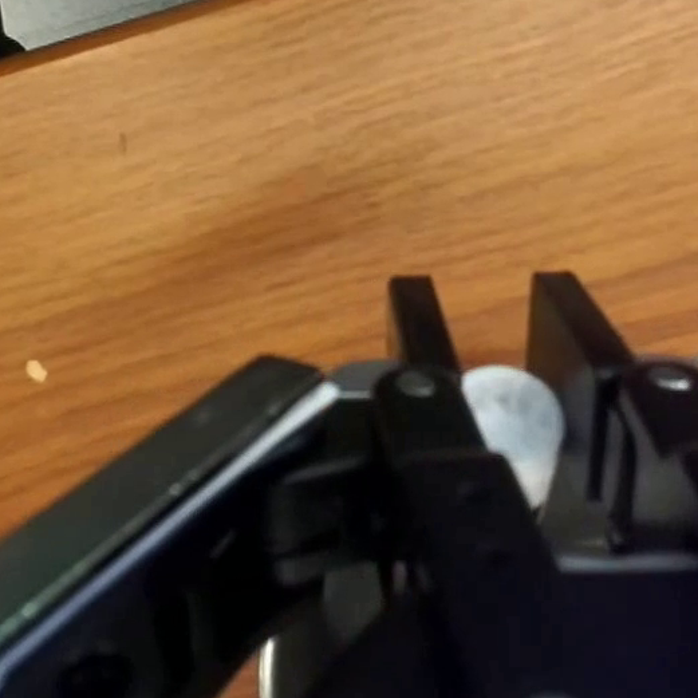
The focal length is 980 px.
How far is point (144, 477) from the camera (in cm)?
10.7
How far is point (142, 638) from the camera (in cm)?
9.8
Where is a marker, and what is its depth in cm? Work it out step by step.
Location: (519, 422)
Edge pixels: (493, 364), (553, 484)
Size in pixels = √((553 − 493)² + (484 − 364)²) = 134 px
Physical size ≈ 2.0 cm
Depth = focal length × physical size / size in pixels = 980 × 2.0 / 134 = 14.6 cm
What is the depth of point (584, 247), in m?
0.230
